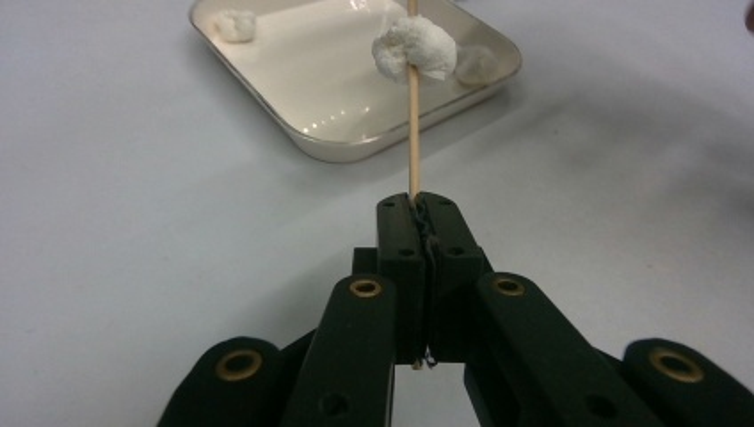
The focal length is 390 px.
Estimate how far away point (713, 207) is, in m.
0.192
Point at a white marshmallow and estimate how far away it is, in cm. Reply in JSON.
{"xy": [415, 43], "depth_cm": 15.1}
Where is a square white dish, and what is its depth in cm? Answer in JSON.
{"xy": [304, 68], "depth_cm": 22.2}
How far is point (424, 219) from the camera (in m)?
0.091
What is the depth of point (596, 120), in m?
0.224
